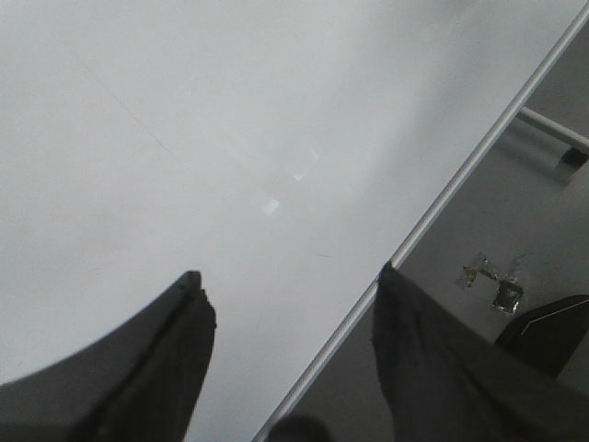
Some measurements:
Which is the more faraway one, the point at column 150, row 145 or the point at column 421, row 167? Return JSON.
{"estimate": "point at column 421, row 167"}
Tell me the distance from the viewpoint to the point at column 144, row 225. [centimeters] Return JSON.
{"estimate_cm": 29.5}
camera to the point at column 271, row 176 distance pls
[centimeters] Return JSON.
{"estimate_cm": 33.9}
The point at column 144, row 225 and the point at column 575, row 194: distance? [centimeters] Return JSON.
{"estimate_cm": 116.5}
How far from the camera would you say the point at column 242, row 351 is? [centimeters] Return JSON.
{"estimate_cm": 37.2}
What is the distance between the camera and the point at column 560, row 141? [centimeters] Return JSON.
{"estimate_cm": 113.8}
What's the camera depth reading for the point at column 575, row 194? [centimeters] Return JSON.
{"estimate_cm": 114.1}
